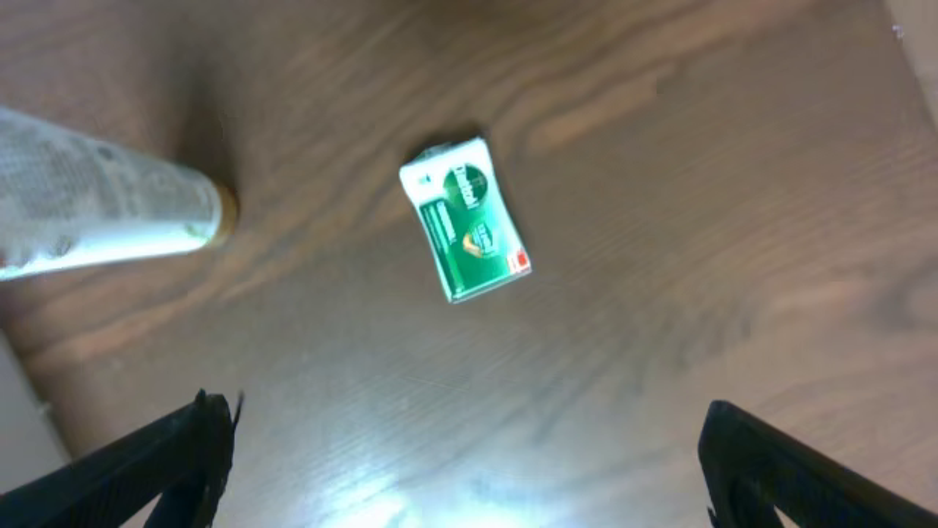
how long is the green Dettol soap packet seen at column 447, row 178
91 mm.
I'm curious how wide the green Dettol soap packet seen at column 447, row 178 is.
49 mm.
